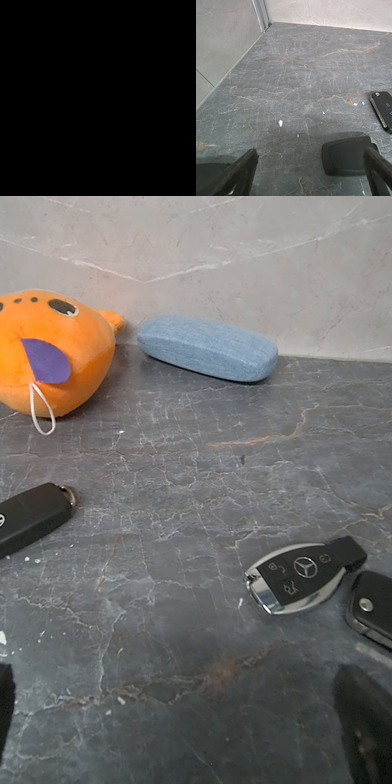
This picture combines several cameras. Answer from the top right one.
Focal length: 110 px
To reach the plain-backed black fob near (343, 156), the hand has to go right.
To reach the black three-button flip key near (390, 113), the hand has to go right.
Aiming the end effector at the plain-backed black fob near (343, 156) requires, in the camera image, a move down.
The axial distance from the jaws to the plain-backed black fob near (343, 156) is 1.0 inches.
The gripper's remaining advance to be level with the black three-button flip key near (390, 113) is 2.8 inches.
